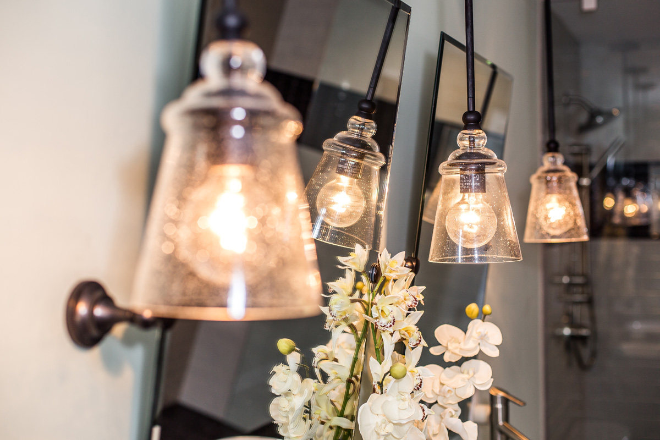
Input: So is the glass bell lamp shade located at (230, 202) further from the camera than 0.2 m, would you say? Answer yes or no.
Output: Yes
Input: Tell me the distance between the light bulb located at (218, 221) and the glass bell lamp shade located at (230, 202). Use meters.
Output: Straight line: 0.017 m.
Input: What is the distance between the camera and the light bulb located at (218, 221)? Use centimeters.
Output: About 48.3 cm.
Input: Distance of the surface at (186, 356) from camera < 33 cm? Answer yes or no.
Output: No
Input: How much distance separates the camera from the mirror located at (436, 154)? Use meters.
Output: Somewhere near 1.128 m.
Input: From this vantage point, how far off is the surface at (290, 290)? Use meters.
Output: It's roughly 0.485 m from the lens.
